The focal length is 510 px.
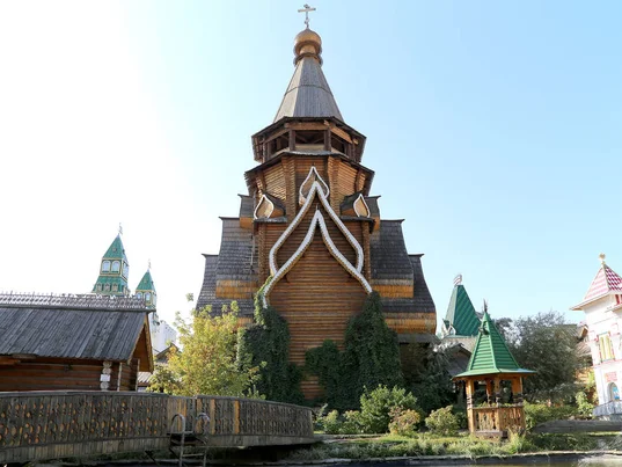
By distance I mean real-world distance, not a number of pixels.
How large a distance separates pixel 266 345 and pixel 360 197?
10.0 m

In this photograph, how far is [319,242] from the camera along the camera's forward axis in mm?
26544

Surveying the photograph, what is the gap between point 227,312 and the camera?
25.7 metres

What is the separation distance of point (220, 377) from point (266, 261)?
33.3 feet

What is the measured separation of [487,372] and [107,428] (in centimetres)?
1221

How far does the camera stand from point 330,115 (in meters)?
31.2

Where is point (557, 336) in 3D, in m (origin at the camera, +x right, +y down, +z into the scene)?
(14.93, 6.24, 30.72)

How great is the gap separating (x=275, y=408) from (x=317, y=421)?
6675 mm

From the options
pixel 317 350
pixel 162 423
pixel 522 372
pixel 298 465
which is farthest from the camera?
pixel 317 350

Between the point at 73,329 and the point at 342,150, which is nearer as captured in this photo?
the point at 73,329

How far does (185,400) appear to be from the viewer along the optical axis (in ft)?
38.9

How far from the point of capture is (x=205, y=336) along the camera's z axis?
17665 mm

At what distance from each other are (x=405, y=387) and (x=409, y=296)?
16.3 feet

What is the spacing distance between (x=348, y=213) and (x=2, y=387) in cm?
1799

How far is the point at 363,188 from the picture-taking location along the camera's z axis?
3208 centimetres

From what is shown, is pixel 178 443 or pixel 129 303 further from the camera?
pixel 129 303

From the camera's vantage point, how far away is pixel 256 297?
2510 cm

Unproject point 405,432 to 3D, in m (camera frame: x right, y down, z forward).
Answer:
(3.24, 6.79, 17.38)

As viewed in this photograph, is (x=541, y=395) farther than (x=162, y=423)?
Yes

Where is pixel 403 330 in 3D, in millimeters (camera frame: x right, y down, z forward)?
(4755, 4990, 26151)

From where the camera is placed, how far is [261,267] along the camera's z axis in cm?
2657

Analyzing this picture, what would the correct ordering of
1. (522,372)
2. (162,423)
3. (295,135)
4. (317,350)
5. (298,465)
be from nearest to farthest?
(162,423) < (298,465) < (522,372) < (317,350) < (295,135)

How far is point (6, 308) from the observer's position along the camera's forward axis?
55.2ft
